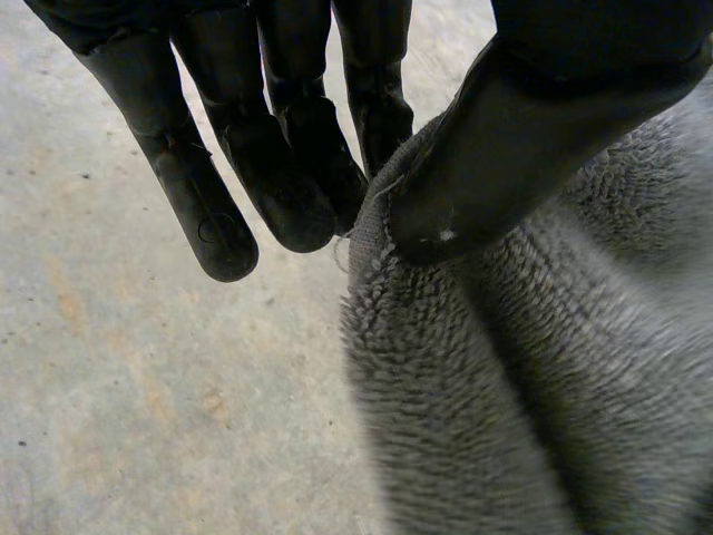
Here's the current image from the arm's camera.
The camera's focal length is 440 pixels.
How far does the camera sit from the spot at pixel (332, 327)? About 57.6 centimeters.
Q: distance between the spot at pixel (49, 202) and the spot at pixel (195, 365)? It's about 27.8 centimeters.
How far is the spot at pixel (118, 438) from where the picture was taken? About 49.7 centimeters from the camera.
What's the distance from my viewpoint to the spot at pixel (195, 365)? Depth: 53.2 centimeters.
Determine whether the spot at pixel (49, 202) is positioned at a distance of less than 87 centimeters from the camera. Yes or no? yes
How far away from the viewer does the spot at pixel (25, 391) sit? 49.1 centimeters or so.
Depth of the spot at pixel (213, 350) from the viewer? It's 54.0 centimeters away.
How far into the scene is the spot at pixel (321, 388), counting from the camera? Somewhere near 55.3 centimeters.
